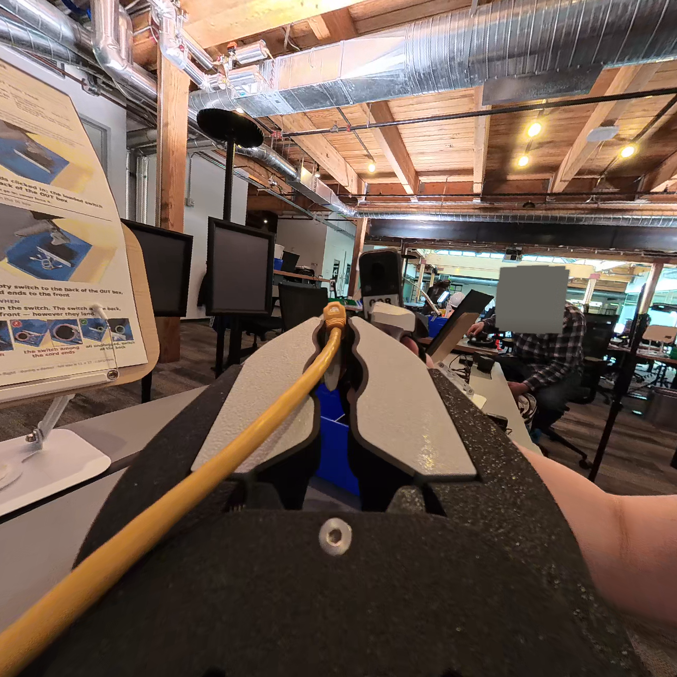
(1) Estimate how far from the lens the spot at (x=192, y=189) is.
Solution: 496.3 cm
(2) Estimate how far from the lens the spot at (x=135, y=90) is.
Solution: 250.4 cm
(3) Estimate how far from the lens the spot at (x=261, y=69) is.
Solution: 254.7 cm
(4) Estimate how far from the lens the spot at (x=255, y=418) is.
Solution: 7.6 cm
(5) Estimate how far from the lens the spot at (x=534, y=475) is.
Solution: 6.4 cm
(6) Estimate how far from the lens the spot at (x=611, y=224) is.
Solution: 484.7 cm
